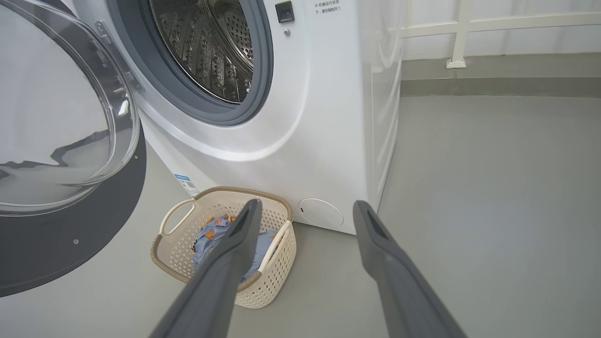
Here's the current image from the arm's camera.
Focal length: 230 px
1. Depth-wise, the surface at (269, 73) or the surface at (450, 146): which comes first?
The surface at (269, 73)
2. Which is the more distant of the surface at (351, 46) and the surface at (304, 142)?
The surface at (304, 142)
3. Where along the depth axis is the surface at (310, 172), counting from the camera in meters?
0.422 meters
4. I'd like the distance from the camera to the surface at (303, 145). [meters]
0.385 meters
